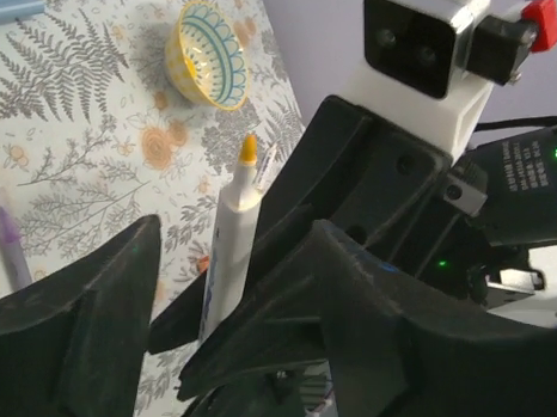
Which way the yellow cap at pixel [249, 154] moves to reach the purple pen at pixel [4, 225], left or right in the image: left.
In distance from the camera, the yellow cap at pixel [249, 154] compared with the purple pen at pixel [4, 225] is closer.
